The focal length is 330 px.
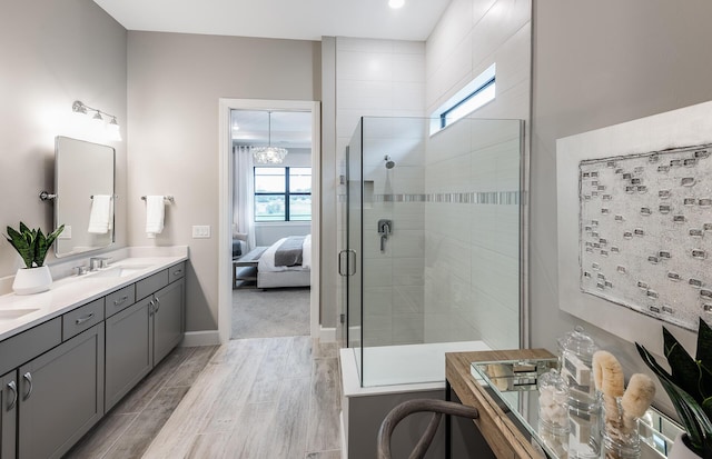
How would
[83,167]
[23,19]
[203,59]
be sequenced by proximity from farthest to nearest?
[203,59], [83,167], [23,19]

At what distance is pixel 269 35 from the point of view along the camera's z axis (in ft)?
10.5

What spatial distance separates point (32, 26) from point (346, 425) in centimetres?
310

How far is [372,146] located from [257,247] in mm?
5965

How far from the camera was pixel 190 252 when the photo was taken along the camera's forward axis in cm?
328

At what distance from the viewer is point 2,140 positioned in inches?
76.0

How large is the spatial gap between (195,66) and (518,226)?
10.7ft

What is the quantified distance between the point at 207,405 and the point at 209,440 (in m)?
0.39

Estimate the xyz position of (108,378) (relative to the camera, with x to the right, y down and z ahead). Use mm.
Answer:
(-1550, 934, 2062)

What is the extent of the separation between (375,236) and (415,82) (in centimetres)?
195

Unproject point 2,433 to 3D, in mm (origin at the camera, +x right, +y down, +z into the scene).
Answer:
(-1469, 851, 1369)

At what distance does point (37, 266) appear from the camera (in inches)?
78.7

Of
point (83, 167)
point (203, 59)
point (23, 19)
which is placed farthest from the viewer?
point (203, 59)

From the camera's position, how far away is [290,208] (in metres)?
7.86

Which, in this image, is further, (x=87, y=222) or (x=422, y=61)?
(x=422, y=61)

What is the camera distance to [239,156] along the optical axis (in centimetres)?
734

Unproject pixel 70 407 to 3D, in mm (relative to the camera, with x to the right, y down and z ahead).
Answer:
(-1513, 944, 1746)

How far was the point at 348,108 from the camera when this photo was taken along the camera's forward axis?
3252 mm

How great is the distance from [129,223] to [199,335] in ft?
4.21

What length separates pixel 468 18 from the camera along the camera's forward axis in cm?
230

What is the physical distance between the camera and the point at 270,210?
7.83m

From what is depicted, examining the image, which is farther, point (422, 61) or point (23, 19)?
point (422, 61)

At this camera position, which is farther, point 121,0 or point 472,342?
point 121,0
